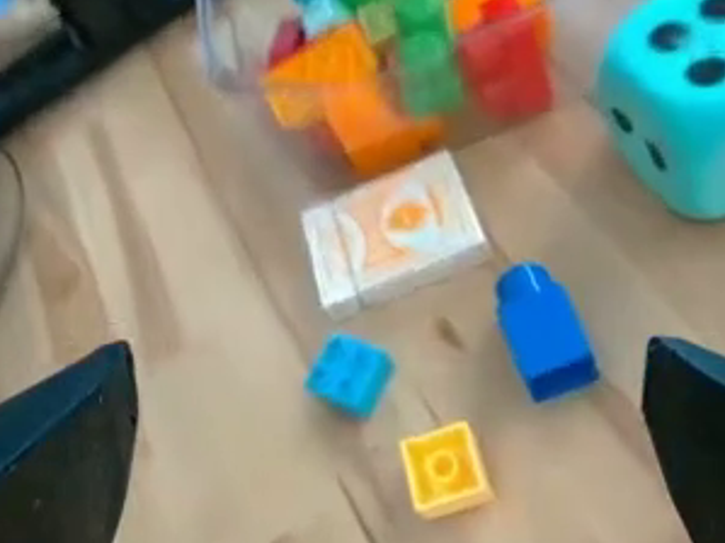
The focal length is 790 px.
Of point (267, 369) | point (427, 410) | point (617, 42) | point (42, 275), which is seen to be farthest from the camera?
point (42, 275)

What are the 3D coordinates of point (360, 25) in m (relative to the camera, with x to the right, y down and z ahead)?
(-0.002, -0.146, 0.465)

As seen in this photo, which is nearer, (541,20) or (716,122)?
(716,122)

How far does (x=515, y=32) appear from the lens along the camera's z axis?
0.400 m

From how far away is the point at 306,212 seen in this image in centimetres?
45.0

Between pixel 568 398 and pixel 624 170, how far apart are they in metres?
0.127

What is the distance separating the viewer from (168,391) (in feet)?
1.470

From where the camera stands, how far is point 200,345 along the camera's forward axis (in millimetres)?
457

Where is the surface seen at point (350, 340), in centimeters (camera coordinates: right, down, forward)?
(-0.6, 3.4, 39.9)

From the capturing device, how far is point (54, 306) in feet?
1.688

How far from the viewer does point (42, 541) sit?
0.252ft

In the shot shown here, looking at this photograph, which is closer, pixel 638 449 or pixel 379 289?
pixel 638 449

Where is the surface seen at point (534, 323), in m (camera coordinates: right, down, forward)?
(0.076, 0.023, 0.355)

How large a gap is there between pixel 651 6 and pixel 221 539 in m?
0.325

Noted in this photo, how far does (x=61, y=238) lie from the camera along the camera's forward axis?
1.791 feet

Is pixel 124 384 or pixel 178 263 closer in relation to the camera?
pixel 124 384

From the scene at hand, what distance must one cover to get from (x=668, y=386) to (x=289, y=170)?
0.413 m

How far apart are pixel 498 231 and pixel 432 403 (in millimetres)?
100

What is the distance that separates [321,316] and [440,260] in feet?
0.249

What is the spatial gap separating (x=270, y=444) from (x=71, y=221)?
0.247 meters

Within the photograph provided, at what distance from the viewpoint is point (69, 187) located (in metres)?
0.571

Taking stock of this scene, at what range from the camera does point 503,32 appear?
39.8 cm

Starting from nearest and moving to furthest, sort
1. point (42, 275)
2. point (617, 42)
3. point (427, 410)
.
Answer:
1. point (617, 42)
2. point (427, 410)
3. point (42, 275)
